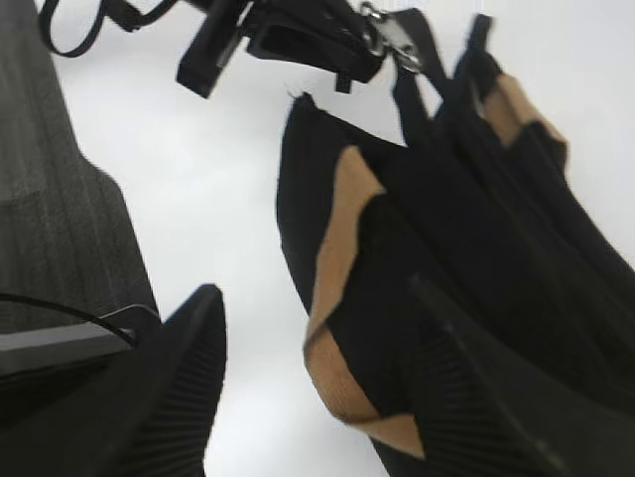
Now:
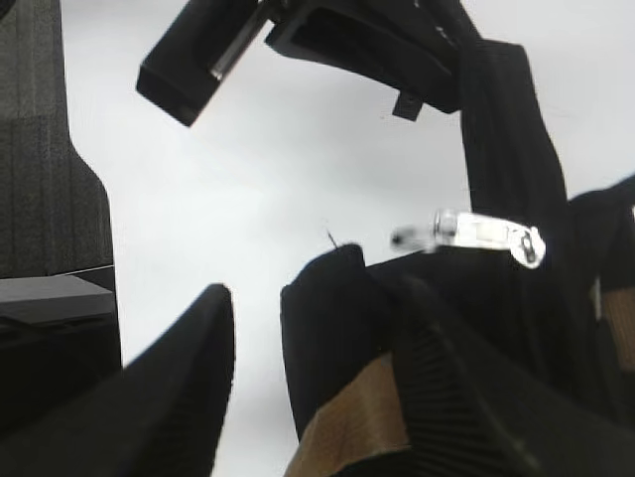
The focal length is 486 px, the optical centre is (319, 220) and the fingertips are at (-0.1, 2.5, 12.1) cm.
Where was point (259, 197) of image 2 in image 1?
[245, 173]
